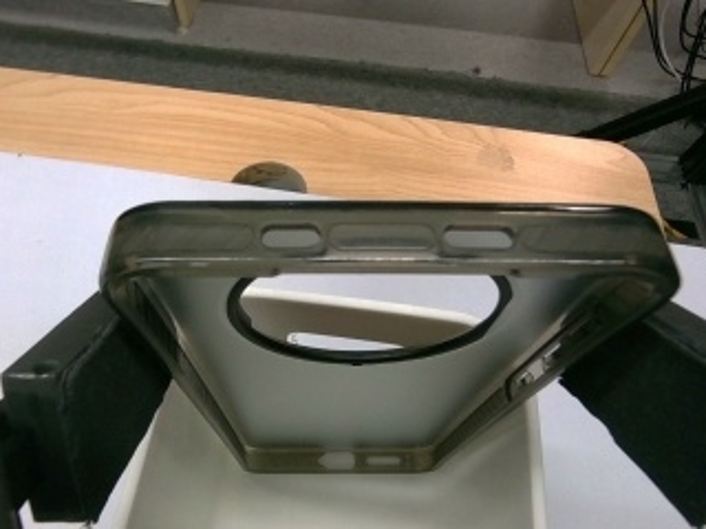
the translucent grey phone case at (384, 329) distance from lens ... 13.8 cm.
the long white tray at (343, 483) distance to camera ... 18.8 cm.
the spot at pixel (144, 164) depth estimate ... 30.7 cm.
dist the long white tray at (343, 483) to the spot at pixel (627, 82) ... 149.7 cm.
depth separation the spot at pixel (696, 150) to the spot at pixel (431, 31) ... 27.4 cm.
